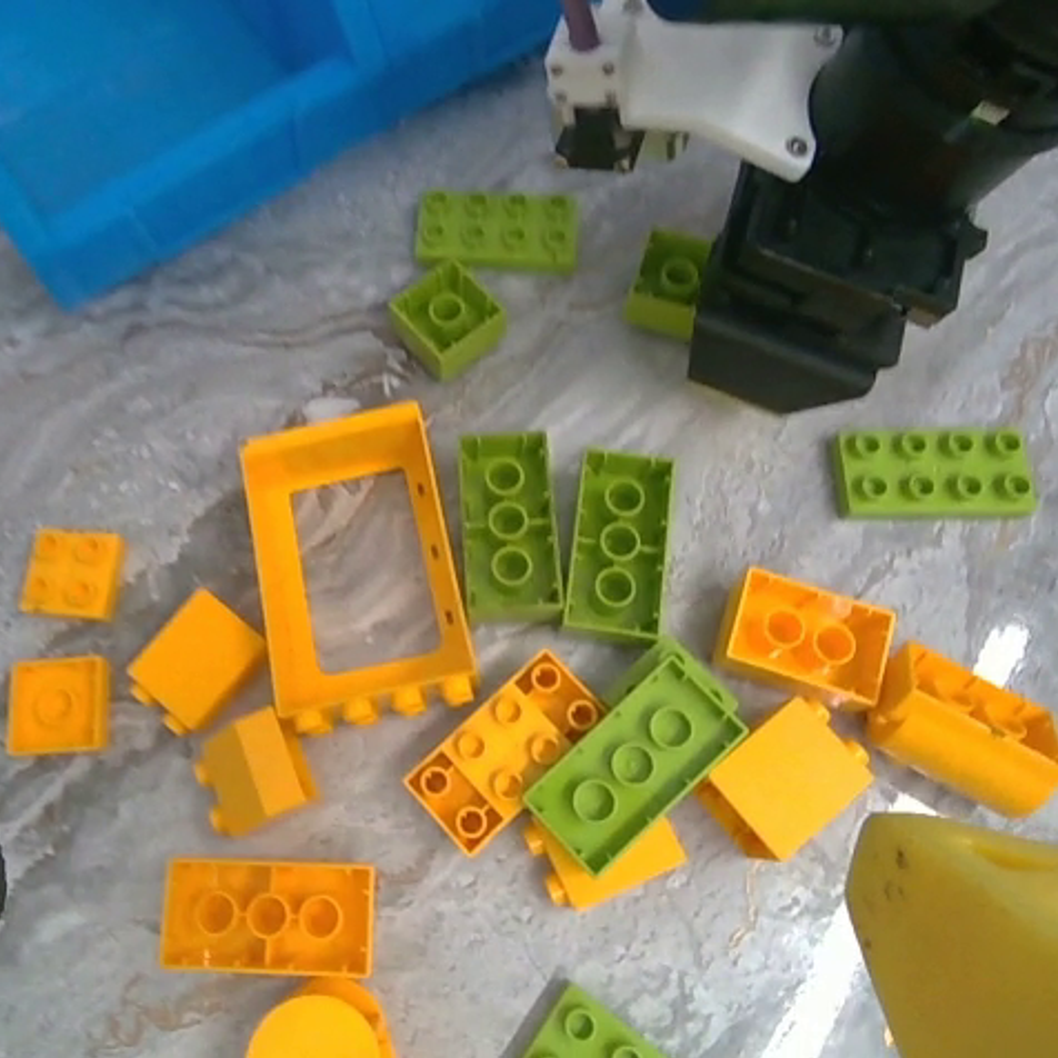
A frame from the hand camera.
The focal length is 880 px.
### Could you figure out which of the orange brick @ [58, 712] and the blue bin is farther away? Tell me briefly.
The blue bin lies farther out.

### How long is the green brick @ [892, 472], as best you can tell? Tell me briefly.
It comes to about 6.4 cm.

